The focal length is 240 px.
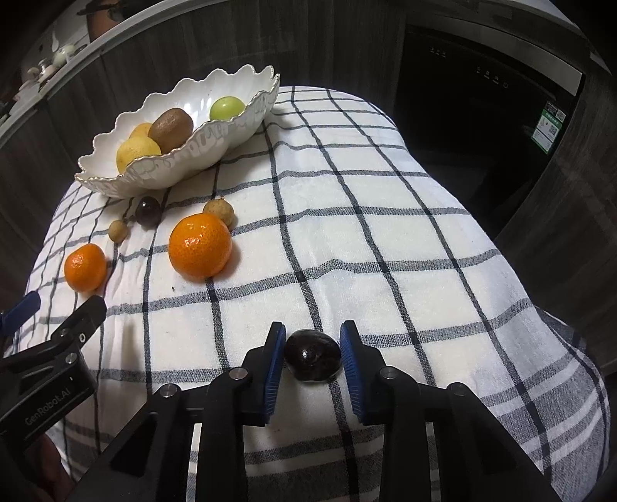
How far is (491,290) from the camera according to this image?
0.143 meters

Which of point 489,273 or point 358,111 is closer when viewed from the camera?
point 489,273

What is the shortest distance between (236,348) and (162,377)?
2.24 inches

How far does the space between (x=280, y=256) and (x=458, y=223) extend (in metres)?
0.156

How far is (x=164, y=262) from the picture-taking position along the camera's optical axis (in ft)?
0.546

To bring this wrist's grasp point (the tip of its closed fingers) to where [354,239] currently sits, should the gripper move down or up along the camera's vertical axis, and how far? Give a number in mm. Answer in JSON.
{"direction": "up", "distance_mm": 56}

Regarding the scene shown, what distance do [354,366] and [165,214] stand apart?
8.42 inches

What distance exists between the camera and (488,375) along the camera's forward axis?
0.112 meters

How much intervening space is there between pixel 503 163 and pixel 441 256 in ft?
1.582

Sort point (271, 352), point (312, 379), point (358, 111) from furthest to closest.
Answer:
point (358, 111) > point (312, 379) > point (271, 352)

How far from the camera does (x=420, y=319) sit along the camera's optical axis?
0.138 meters

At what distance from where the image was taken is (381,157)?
0.748 ft

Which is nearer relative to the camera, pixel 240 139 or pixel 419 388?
pixel 419 388

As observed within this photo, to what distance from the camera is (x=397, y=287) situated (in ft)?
0.496

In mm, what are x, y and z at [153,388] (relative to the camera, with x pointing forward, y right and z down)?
(114, -104, 80)

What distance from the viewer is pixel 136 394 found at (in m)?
0.110

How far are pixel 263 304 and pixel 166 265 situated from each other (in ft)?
0.300

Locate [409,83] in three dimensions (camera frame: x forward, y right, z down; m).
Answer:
(0.545, 0.311, -0.582)

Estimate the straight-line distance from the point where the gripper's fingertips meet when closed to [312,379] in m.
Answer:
0.029

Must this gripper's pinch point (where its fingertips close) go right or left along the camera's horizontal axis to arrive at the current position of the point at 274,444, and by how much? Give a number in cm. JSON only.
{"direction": "left", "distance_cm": 2.2}

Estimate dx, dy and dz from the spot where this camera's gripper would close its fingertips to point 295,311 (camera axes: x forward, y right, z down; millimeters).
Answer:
(15, -11, -8)

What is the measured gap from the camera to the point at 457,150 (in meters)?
0.566

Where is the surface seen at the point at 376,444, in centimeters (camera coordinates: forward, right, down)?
(10.0, 3.5, 9.7)

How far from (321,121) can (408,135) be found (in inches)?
23.79

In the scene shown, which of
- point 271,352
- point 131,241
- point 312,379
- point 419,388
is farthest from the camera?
point 131,241

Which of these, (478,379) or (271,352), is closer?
(271,352)

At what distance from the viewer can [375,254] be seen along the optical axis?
0.165 metres
